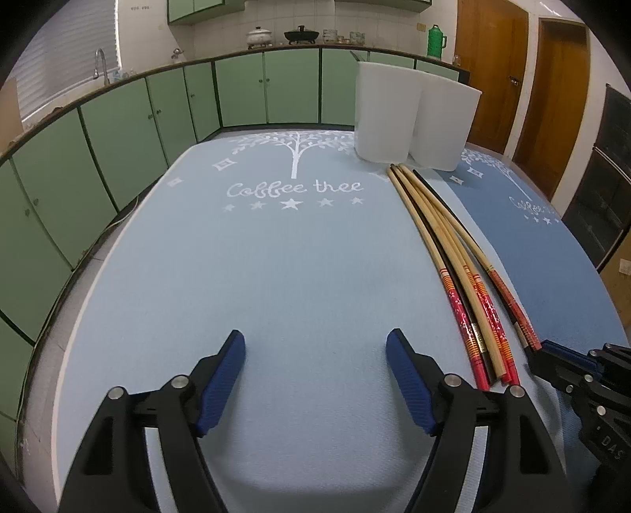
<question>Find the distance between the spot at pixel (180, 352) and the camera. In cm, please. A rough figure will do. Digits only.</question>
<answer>12</answer>
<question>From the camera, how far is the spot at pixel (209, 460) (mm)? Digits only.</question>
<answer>80</answer>
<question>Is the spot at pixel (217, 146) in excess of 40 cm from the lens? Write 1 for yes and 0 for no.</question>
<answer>0</answer>
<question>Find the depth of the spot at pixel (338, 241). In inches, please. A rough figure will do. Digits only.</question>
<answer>7</answer>
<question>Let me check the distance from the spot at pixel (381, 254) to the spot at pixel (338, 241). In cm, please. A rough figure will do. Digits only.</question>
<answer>3</answer>
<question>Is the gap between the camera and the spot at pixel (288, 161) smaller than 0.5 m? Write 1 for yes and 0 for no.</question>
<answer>1</answer>
